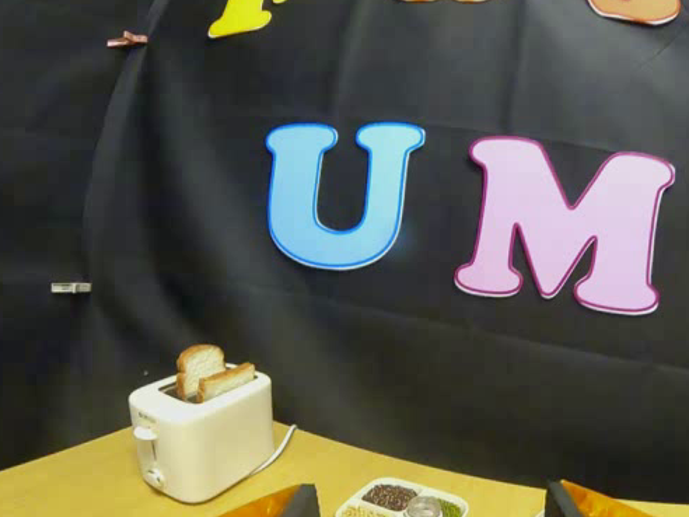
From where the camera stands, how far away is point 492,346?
2.371 feet

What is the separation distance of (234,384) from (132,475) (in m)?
0.253

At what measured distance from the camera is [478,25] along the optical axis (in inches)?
29.82

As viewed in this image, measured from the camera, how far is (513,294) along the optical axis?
71.2 cm

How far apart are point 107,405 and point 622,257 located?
1.305 m

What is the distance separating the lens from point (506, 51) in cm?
73.4

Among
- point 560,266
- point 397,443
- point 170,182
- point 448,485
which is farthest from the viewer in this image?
point 170,182

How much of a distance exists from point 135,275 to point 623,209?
1.084 m

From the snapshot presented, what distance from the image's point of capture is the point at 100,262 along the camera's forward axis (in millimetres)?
1118

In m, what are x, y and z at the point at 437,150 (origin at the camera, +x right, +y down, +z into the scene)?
(0.156, -0.220, 0.778)

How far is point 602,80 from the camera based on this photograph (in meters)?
0.659

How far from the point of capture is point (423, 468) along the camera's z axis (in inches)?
25.06

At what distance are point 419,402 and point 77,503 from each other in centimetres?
61.7

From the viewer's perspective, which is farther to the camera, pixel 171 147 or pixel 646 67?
pixel 171 147

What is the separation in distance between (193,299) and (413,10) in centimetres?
84.7

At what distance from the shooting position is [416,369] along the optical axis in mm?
778

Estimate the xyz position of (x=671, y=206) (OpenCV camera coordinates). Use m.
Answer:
(0.521, -0.113, 0.606)

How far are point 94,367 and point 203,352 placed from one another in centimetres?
71.0

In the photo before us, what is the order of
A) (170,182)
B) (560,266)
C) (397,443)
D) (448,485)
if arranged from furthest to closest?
1. (170,182)
2. (397,443)
3. (560,266)
4. (448,485)

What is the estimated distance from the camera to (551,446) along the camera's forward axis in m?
0.669

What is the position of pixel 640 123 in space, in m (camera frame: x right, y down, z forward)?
(0.482, -0.280, 0.631)

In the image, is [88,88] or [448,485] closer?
[448,485]

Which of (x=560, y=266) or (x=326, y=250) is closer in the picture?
(x=560, y=266)
